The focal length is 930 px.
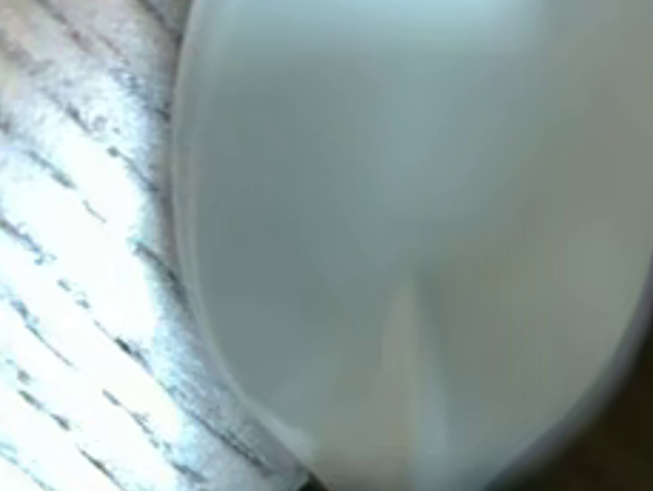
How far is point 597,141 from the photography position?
73 millimetres

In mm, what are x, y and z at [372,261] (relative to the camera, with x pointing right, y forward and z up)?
(4, 77, -1)

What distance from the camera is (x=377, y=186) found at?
0.074 metres

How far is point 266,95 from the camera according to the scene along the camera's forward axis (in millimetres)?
73

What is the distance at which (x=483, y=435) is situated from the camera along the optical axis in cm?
8.2

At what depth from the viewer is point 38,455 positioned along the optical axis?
0.315ft

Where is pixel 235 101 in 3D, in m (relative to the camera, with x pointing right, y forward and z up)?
(-0.007, 0.074, 0.012)

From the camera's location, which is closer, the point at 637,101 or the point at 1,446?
the point at 637,101

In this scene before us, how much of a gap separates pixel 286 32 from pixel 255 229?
0.055 feet

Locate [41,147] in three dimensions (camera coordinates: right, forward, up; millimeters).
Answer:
(-25, 83, 9)

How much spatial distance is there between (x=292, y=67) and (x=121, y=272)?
0.027 meters

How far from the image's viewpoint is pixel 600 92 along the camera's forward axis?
72 millimetres

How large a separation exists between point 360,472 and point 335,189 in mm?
27

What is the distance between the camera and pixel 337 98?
72mm

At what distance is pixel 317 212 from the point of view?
76 mm

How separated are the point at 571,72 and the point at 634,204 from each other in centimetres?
1.3

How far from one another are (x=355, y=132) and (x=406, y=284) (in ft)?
0.044

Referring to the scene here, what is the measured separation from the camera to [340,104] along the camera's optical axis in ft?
0.238
